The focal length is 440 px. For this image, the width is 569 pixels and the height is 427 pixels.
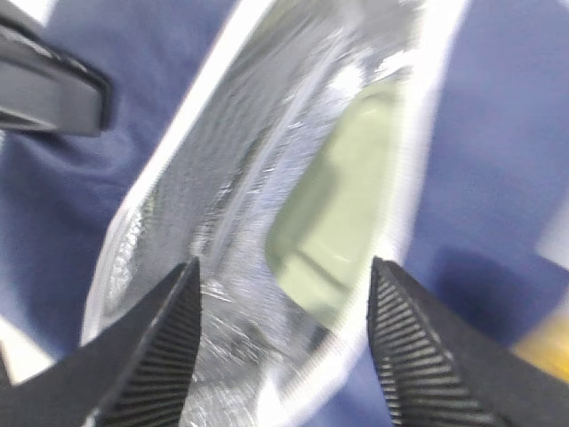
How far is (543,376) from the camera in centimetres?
6.8

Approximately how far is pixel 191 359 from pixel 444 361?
2.50 inches

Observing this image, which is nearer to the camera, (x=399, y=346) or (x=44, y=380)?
(x=44, y=380)

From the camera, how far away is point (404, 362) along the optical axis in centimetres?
9.1

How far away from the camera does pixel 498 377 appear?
0.07 metres

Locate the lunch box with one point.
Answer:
(342, 209)

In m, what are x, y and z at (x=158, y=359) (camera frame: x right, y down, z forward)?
(-0.025, 0.032, 0.085)

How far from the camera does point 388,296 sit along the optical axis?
0.10 metres

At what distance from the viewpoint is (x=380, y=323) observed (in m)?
0.11

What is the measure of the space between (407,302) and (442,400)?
24mm

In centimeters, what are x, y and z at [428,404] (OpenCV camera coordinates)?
(2.5, 3.7, 7.9)

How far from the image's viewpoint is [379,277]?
0.11 meters

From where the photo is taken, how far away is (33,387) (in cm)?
6.5

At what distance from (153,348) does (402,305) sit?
0.05m

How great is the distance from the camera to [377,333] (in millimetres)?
111
